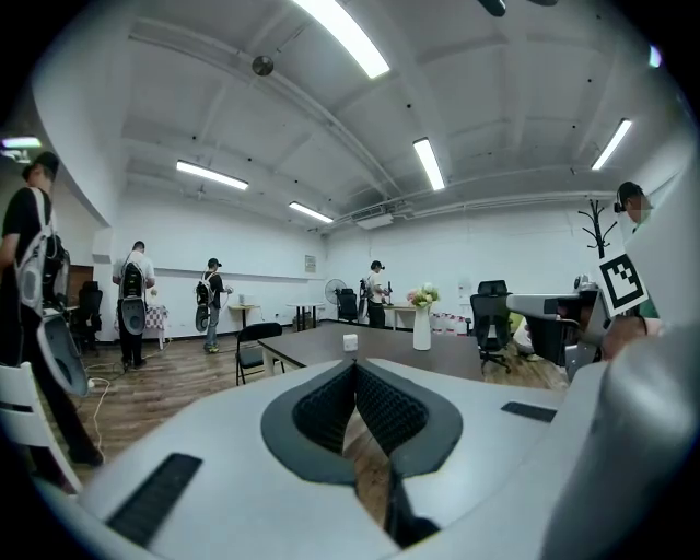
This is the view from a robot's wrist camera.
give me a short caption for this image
Fisheye gripper view of a busy workroom
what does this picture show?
A wide-angle view past a gripper's jaws into a white-walled room with tables, chairs, a vase of flowers and several people in caps, some wearing backpack-like gear.
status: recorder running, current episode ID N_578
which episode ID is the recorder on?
The recorder is on episode N_578.
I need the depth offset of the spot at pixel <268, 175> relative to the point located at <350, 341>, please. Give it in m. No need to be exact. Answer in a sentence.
Relative to the point located at <350, 341>, the spot at pixel <268, 175> is further back by 1.9 meters.
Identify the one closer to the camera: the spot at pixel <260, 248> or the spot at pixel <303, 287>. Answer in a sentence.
Between the spot at pixel <303, 287> and the spot at pixel <260, 248>, the nearer to the camera turns out to be the spot at pixel <260, 248>.
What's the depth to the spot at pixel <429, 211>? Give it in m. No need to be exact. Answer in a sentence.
The spot at pixel <429, 211> is at a depth of 3.1 meters.
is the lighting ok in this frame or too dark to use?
Lighting is fine, the room is bright under the ceiling lights, with only the lens corners going black.
